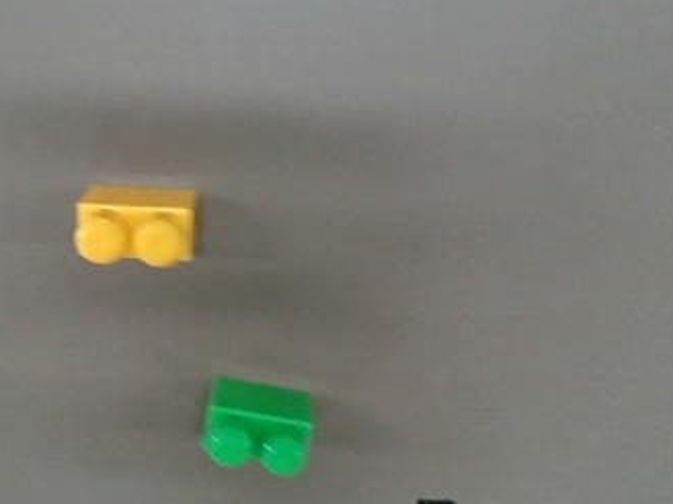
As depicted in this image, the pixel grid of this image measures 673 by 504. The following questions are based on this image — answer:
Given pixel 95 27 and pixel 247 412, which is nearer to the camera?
pixel 95 27

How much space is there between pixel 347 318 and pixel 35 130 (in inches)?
8.74

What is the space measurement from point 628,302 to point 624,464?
0.396 feet

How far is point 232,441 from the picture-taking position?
470 mm

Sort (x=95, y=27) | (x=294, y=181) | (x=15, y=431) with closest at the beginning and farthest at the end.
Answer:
(x=95, y=27), (x=294, y=181), (x=15, y=431)

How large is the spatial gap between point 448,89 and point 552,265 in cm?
12.9

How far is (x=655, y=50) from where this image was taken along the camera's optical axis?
1.511 ft

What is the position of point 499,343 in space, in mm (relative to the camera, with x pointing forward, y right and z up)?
(521, 101, -57)

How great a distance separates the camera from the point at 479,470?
55.7cm

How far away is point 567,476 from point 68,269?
35.9 cm

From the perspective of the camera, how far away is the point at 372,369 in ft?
1.71

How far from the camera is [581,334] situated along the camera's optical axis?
0.52m

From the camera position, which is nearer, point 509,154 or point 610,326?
point 509,154

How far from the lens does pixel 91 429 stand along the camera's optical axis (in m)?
0.52

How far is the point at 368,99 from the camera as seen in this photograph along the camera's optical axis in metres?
0.46

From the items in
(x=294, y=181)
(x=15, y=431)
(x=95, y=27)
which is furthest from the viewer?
(x=15, y=431)

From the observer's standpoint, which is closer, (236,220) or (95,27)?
(95,27)

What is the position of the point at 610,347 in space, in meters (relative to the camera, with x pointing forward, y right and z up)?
(0.529, 0.170, -0.060)

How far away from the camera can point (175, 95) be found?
444mm

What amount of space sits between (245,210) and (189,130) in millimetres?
58

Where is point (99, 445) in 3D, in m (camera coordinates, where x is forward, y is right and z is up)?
(0.526, -0.160, -0.131)

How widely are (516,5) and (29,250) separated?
31.7 cm

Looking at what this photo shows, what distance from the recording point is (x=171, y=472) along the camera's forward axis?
1.765ft
